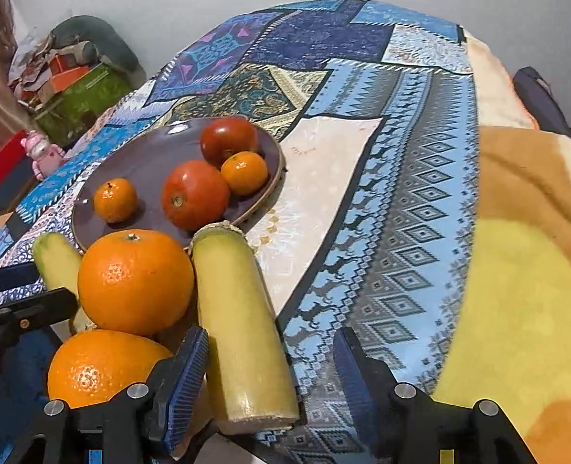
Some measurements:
* **range to the oranges at (134, 281):** 0.116 meters
* **point (245, 77) depth (from camera):** 0.355 meters
* **line length the oranges at (134, 281) to point (366, 453):** 0.125 meters
